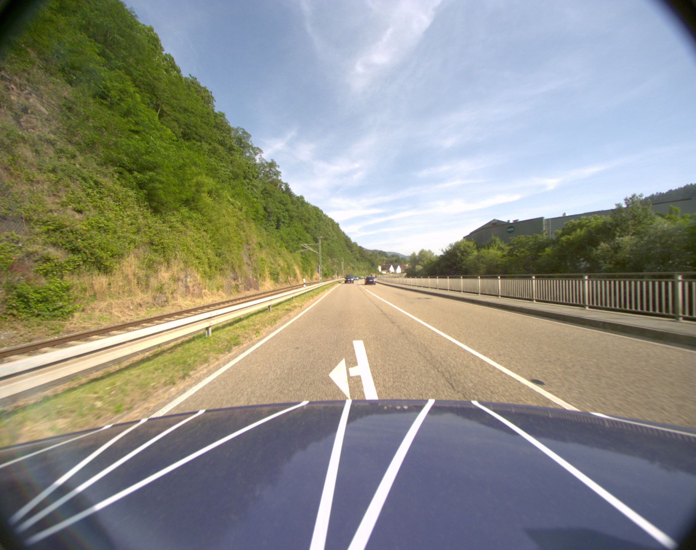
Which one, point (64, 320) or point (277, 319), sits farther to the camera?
point (64, 320)

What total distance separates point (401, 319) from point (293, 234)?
6125cm

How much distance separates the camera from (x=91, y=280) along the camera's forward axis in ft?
35.6

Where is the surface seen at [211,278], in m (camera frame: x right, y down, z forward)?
(-11.34, 0.03, 20.05)

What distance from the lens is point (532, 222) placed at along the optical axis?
62.3m

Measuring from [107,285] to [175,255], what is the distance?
222 inches

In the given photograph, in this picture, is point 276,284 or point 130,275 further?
point 276,284

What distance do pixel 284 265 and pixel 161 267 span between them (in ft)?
106

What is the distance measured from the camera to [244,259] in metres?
28.6

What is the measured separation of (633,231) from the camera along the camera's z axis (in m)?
28.2

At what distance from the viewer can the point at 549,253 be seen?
3790cm

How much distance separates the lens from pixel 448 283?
19.3 m

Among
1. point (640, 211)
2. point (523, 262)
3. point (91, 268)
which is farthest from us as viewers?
point (523, 262)

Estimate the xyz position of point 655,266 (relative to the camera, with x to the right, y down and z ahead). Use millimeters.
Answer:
(29815, -1131, 23829)

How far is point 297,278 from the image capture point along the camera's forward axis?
53.5 meters

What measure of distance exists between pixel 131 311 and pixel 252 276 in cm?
1763

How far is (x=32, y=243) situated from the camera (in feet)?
29.4

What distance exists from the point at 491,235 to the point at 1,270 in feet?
272

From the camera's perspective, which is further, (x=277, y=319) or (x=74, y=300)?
(x=74, y=300)

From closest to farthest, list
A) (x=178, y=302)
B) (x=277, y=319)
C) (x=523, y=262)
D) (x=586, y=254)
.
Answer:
(x=277, y=319)
(x=178, y=302)
(x=586, y=254)
(x=523, y=262)

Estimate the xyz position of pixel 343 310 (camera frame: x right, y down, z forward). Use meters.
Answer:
(-0.32, 1.58, 11.98)

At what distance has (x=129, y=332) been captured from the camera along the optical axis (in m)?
8.56

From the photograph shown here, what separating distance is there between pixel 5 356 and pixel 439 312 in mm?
13153
